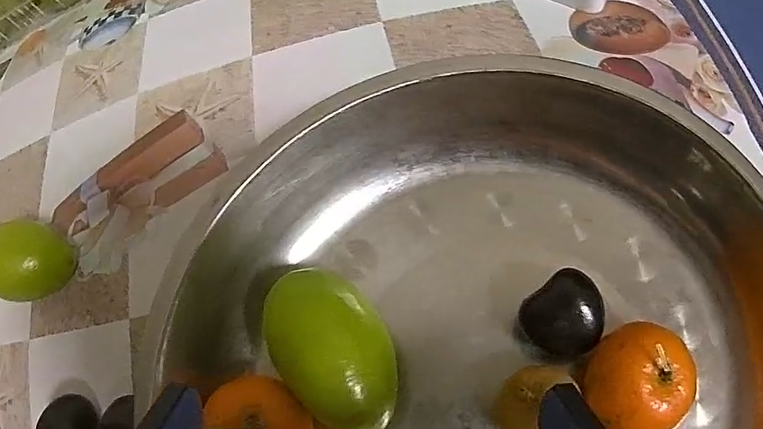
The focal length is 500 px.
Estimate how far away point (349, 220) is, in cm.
18.6
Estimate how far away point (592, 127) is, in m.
0.165
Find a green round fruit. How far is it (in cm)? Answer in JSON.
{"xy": [330, 345], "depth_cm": 14.2}
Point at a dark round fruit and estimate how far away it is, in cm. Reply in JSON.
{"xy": [562, 320], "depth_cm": 14.3}
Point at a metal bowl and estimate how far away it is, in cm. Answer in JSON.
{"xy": [444, 187], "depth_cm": 18.5}
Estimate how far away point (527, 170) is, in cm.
18.0
